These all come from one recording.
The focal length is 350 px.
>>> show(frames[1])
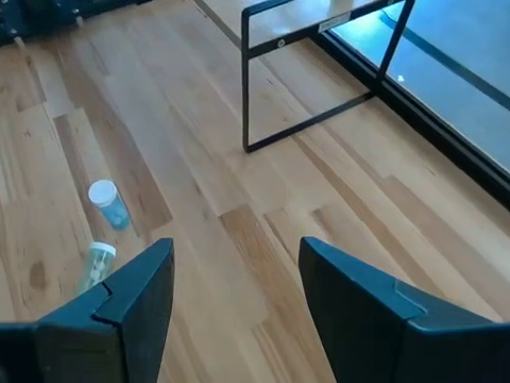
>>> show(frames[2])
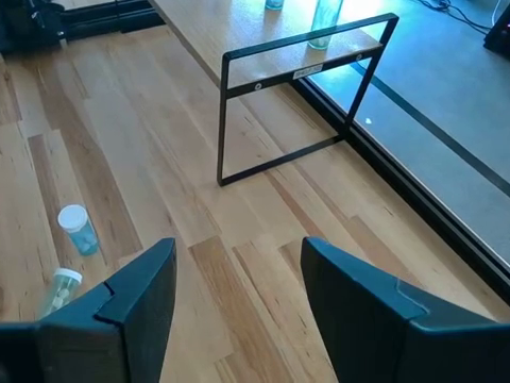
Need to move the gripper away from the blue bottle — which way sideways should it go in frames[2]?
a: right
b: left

a

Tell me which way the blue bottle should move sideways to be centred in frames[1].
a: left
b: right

b

